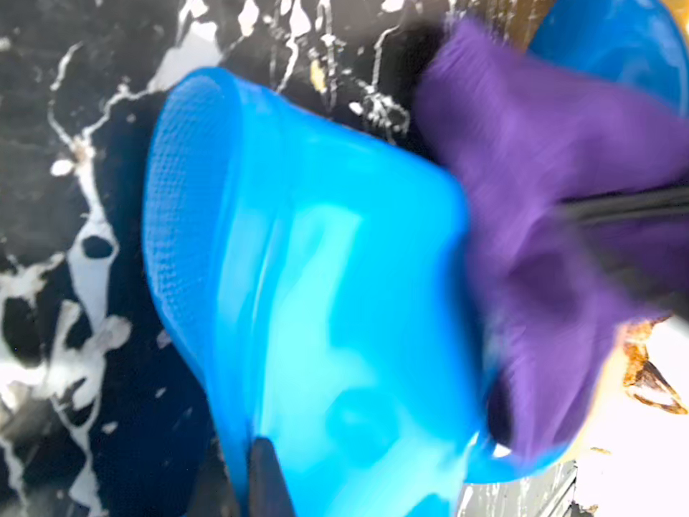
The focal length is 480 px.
### The point at (187, 495) — depth?
12.5 centimetres.

### The point at (32, 457) — depth?
8.6 centimetres.

### The point at (451, 482) — depth?
17.5 centimetres.

### The point at (102, 202) — depth?
8.8 centimetres.

### The point at (493, 235) — depth?
16.9 centimetres.

